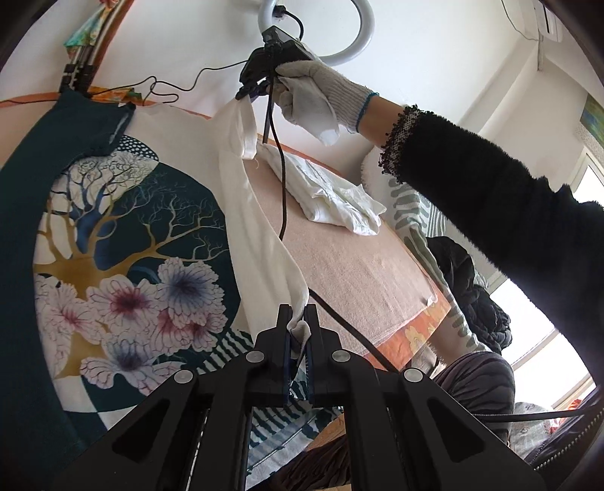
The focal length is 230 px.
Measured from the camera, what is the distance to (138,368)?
9.5cm

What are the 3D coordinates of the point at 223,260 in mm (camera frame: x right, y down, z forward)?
(-64, 7, 192)

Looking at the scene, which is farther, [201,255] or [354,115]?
[354,115]

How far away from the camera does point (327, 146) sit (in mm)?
767

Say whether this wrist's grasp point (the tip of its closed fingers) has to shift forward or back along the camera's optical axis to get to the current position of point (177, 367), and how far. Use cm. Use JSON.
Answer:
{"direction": "back", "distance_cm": 2.0}

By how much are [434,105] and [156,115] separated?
111.8cm

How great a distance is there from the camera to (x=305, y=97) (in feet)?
0.830

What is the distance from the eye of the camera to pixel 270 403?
6.5cm

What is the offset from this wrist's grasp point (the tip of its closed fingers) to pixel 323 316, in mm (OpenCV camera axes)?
(25, 28, 91)

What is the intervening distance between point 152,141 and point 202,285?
0.244 m

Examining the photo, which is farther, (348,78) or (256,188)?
(348,78)

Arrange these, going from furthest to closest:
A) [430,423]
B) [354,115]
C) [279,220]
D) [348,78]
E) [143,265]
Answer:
[348,78], [279,220], [354,115], [143,265], [430,423]

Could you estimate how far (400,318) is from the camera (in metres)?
0.310

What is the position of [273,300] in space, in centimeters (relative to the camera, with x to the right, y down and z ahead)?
(-1.7, 3.4, 16.2)

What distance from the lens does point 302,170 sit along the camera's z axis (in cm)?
37.9

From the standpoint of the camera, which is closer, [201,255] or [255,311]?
[255,311]

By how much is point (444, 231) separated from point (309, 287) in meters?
1.090

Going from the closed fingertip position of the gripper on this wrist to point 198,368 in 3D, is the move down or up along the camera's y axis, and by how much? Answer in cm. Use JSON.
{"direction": "down", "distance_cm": 3.5}

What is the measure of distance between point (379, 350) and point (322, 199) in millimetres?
240

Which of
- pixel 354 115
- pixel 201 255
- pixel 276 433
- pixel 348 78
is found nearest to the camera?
pixel 276 433

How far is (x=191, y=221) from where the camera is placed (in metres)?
0.199

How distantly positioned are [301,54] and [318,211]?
0.800ft

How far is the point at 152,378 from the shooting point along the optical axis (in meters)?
0.097

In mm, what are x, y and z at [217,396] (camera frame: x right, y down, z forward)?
(-25, 44, 58)

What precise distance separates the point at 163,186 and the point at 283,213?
0.546 feet

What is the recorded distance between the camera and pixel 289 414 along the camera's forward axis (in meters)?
0.129

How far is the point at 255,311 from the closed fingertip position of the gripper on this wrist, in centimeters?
3.9
